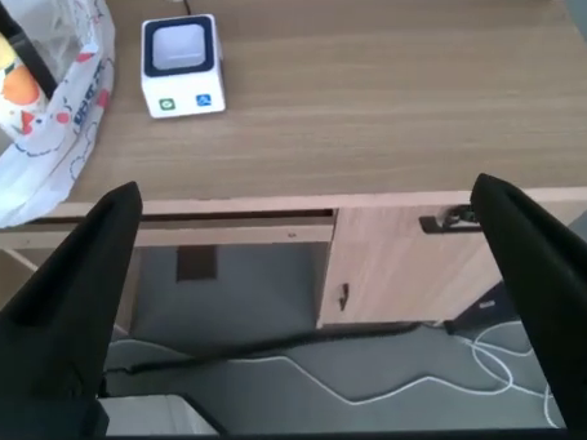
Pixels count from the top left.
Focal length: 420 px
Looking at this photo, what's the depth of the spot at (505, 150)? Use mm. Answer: 494 millimetres
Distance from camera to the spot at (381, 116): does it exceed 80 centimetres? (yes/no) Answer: no
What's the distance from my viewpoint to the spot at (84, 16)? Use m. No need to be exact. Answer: 0.49 metres
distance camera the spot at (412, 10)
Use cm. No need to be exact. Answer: 62 centimetres
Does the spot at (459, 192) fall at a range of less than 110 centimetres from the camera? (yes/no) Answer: yes
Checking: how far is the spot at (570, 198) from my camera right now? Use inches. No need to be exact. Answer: 19 inches
